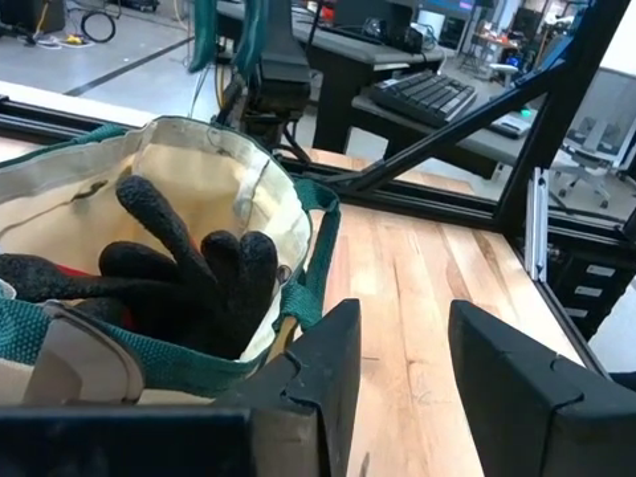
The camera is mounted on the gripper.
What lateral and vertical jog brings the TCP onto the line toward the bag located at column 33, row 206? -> Left: 14.9 centimetres and up: 0.9 centimetres
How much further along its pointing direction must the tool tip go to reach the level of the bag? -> 7.4 centimetres
